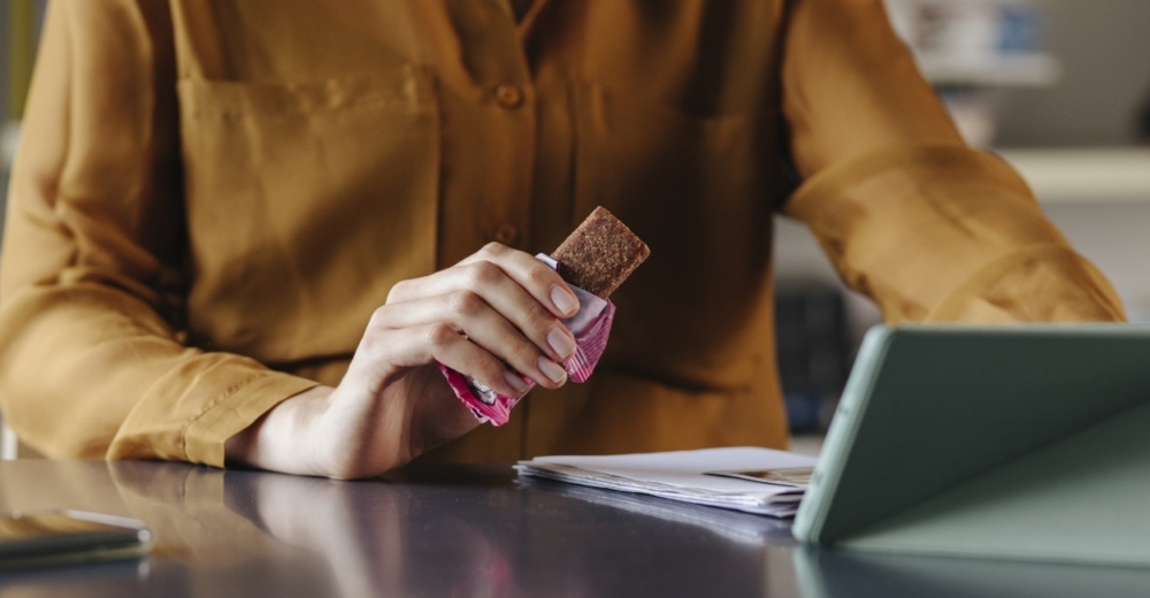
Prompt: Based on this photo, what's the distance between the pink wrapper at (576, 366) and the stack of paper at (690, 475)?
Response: 9.1 cm.

